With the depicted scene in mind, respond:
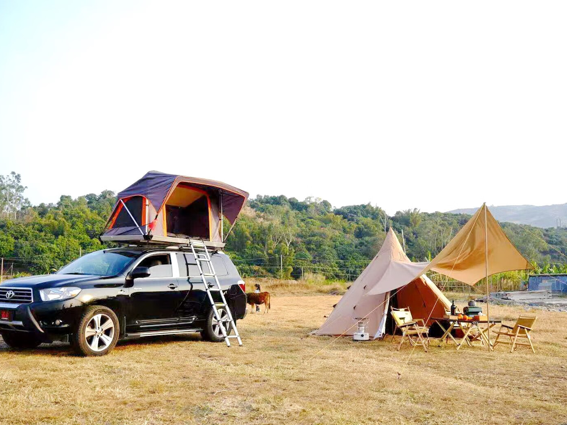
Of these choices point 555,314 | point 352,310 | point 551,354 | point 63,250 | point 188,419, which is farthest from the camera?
point 63,250

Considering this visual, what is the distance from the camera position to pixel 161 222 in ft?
35.9

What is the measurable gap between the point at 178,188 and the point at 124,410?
6.60 m

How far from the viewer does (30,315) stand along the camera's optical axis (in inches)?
324

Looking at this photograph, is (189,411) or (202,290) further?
(202,290)

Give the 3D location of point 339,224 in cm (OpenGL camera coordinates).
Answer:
(600, -124, -5833)

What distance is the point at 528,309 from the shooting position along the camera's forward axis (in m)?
20.6

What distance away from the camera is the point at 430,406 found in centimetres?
606

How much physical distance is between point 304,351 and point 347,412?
4365mm

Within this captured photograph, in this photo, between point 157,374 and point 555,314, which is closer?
point 157,374

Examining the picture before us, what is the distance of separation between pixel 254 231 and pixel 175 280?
40500 millimetres

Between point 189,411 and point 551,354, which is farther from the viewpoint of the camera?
point 551,354

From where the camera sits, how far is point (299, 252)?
47129mm

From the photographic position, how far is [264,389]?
6.71 meters

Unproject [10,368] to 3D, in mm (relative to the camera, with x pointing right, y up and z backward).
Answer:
(-3694, -2116, -7400)

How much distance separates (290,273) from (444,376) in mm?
31659

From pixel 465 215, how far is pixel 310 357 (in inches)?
2379

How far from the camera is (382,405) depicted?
6.03 m

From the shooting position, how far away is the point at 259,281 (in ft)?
114

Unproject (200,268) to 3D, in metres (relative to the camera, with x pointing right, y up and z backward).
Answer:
(-1.61, -1.08, -10.59)

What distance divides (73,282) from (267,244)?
39731 mm

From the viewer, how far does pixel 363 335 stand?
11.9 meters

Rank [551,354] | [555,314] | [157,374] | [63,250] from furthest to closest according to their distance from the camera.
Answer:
1. [63,250]
2. [555,314]
3. [551,354]
4. [157,374]
